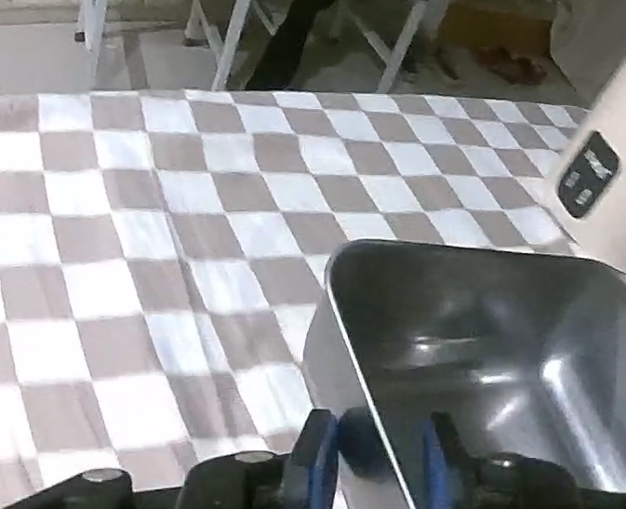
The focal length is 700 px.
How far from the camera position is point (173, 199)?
45.6 cm

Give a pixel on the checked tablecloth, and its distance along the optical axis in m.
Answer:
(62, 240), 0.405 m

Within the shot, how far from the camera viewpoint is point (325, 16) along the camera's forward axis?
219.1cm

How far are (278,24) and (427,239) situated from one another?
141.5cm

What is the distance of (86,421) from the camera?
0.33m

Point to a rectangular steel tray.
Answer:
[508,361]

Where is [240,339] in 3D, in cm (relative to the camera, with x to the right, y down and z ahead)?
(-4.2, 4.8, 39.4)

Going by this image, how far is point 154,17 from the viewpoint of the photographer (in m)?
2.08

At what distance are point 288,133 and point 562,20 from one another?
2.67m

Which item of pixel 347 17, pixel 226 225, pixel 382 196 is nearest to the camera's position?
pixel 226 225

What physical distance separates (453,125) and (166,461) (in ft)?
1.39

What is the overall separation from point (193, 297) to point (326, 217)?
12.9 cm

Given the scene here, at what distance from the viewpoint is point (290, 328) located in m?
0.41

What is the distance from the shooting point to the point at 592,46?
8.816 feet

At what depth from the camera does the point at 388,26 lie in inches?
83.28

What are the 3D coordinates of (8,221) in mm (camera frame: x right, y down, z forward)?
(-189, -21, 403)

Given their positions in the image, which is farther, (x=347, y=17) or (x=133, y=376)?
(x=347, y=17)

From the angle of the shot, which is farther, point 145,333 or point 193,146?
point 193,146

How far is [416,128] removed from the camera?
1.988ft
